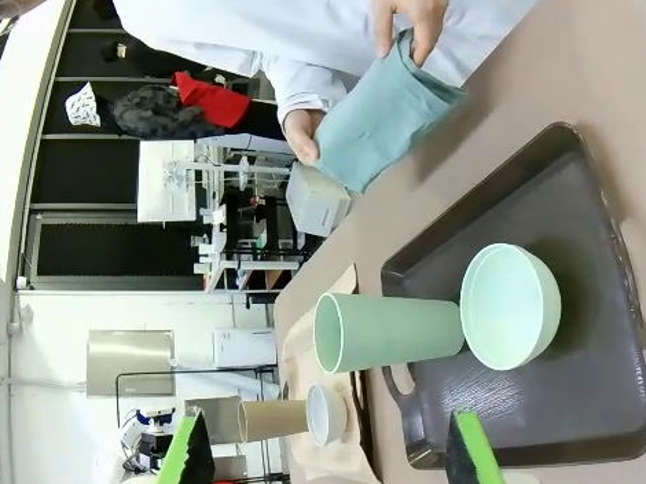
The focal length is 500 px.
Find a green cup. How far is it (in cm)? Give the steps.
Location: (384, 332)
Edge pixels: (388, 297), (388, 365)
Span in the image = 365 - 297 = 68 px
Actual span ≈ 7.1 cm
Distance from the camera = focal length * actual span / span in the image = 500 * 7.1 / 68 = 52.2 cm
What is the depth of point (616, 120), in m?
0.354
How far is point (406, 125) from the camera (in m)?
0.542
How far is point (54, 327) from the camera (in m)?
4.205
